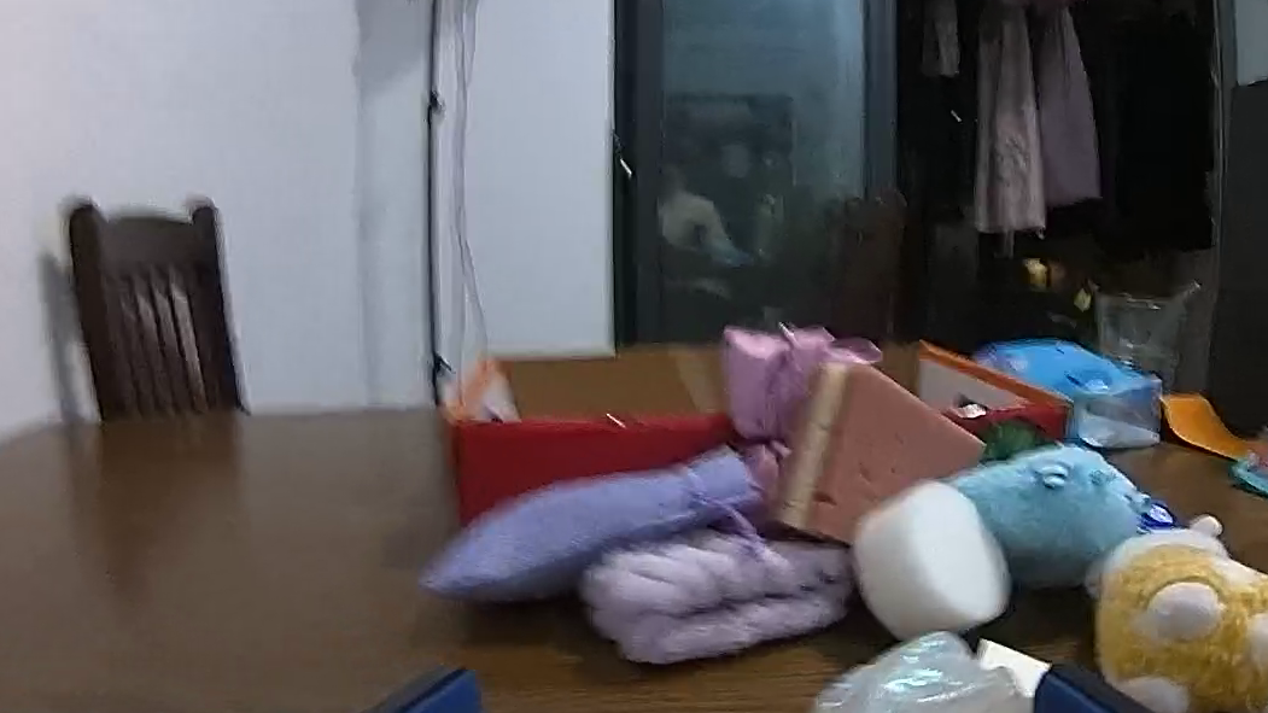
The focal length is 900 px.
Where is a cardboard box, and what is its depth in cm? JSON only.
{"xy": [526, 427], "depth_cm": 41.7}
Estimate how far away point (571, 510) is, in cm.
36.0
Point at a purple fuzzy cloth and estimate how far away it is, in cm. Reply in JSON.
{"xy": [701, 596], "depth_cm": 32.5}
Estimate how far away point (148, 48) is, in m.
0.896
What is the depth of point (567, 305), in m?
2.010
